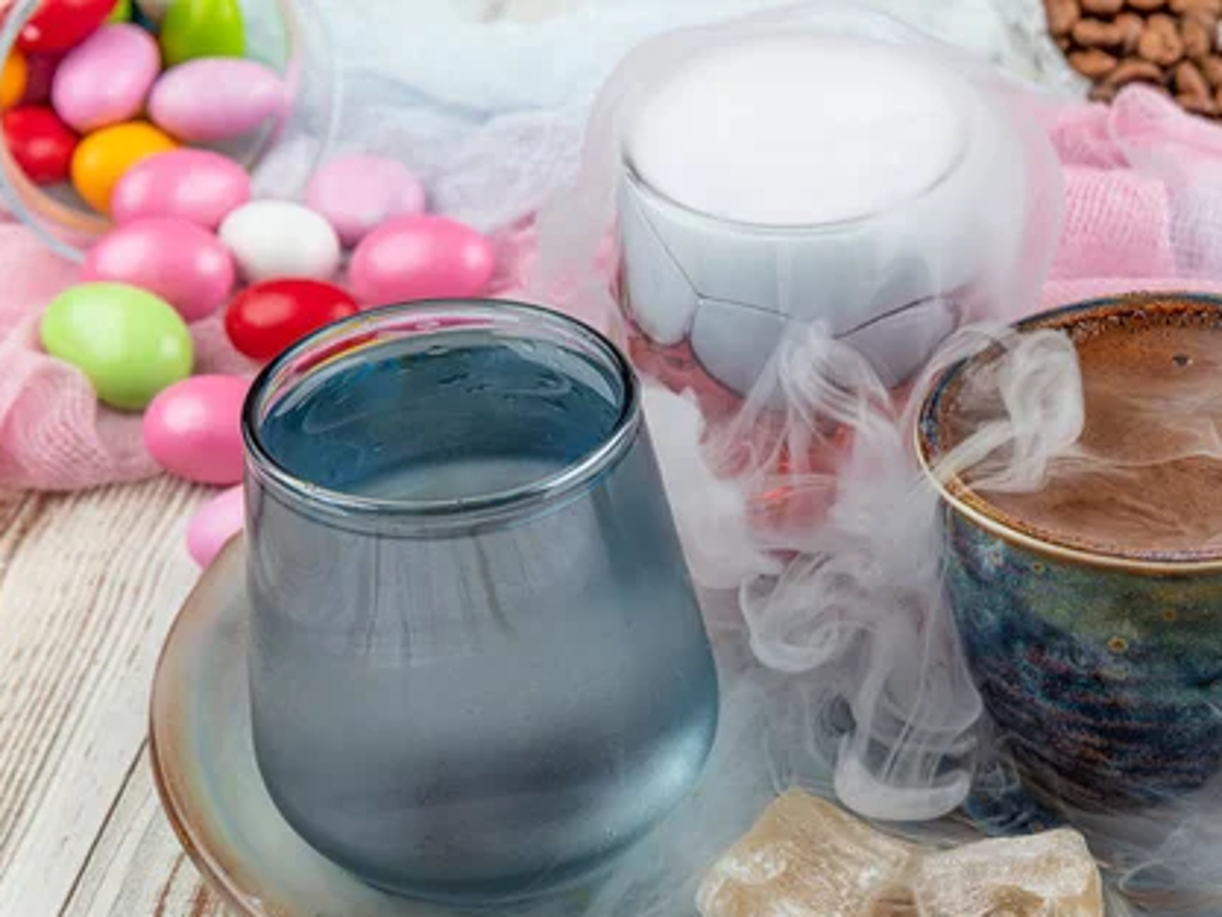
[INFO] lens-to-glass of water @ (467, 602) distance: 36.6 cm
[INFO] the blue glazed cup @ (1217, 616) or the green candy @ (118, 341) farther away: the green candy
[INFO] pixel (798, 162) camera range: 44.9 cm
[INFO] farther from lens, the sugar cube @ (813, 892) or the pink candy @ (165, 265): the pink candy
[INFO] measured depth of pixel (883, 446): 43.2 cm
[INFO] spatial distance the sugar cube @ (813, 892) to the green candy @ (118, 341): 24.1 cm
